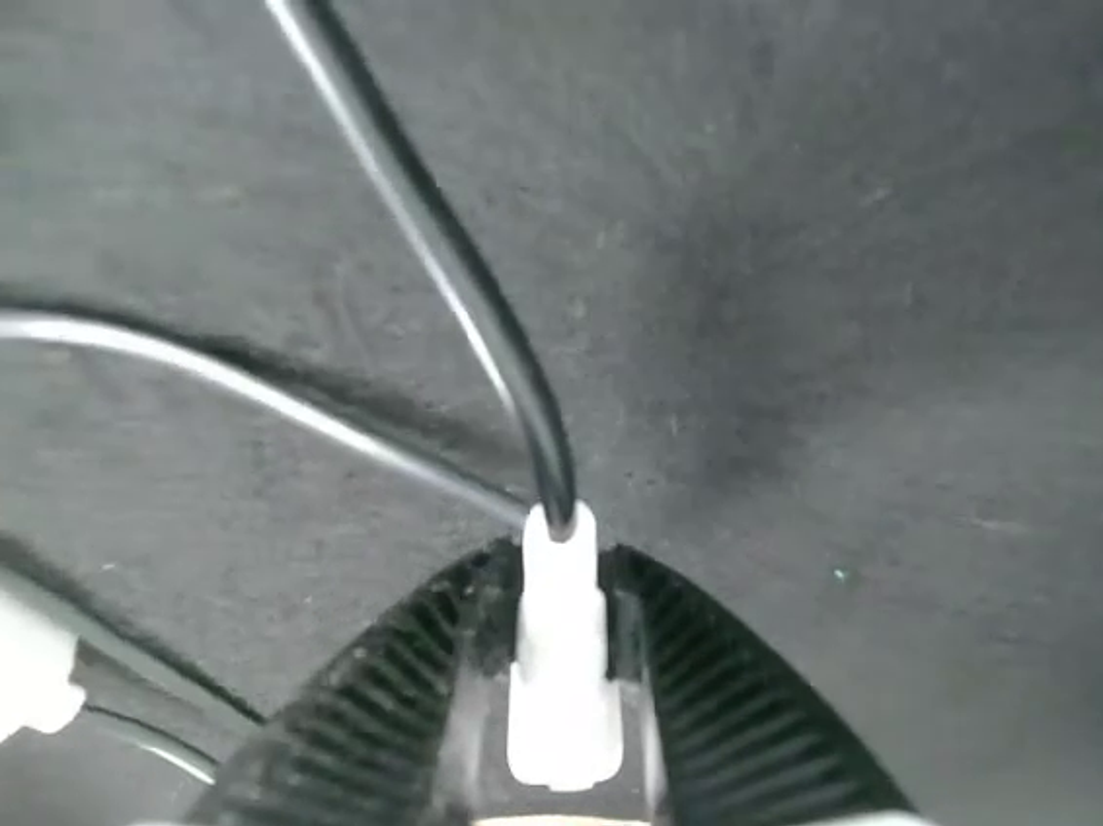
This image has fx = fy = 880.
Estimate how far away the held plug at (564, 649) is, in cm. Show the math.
Physical size ≈ 3.7 cm
Opposite edges: (564, 542), (564, 791)
Size in the image = 791 − 542 = 249 px
Depth = focal length × physical size ÷ size in the image = 880 × 3.7 ÷ 249 = 13.1 cm
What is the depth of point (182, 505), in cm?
15.6
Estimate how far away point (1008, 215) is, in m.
0.104
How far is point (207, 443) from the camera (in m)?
0.144
